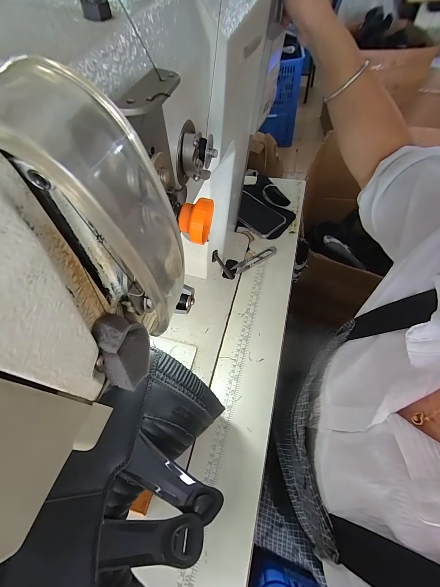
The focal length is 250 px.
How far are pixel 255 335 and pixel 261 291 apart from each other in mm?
101

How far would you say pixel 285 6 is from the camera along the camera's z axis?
1.135ft

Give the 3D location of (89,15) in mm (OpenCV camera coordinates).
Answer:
(-49, -104, 93)

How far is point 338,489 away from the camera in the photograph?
0.763 ft

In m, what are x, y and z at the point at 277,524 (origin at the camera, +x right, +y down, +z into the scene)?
(0.104, 0.422, 0.454)

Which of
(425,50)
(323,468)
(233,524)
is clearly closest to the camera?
(323,468)

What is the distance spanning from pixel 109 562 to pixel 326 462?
209mm

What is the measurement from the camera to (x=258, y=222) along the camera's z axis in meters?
0.71

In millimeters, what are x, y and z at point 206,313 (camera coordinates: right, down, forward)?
(-26, 40, 496)

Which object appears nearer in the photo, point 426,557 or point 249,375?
point 426,557

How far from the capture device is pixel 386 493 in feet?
0.66

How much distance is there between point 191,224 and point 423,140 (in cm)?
126.8

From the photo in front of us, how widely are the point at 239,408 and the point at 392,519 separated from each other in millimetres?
238

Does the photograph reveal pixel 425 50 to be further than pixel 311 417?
Yes

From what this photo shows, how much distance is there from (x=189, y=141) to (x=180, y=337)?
0.36 meters

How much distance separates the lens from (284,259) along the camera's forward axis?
1.831ft

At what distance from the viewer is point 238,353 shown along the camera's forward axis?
17.95 inches

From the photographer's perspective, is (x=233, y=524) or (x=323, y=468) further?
(x=233, y=524)

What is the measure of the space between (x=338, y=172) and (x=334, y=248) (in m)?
0.34

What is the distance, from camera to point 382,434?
22.2cm

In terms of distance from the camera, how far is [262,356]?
44.9cm

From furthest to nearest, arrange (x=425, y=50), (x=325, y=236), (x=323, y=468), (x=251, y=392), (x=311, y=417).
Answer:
(x=425, y=50), (x=325, y=236), (x=251, y=392), (x=311, y=417), (x=323, y=468)

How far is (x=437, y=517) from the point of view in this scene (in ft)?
0.51
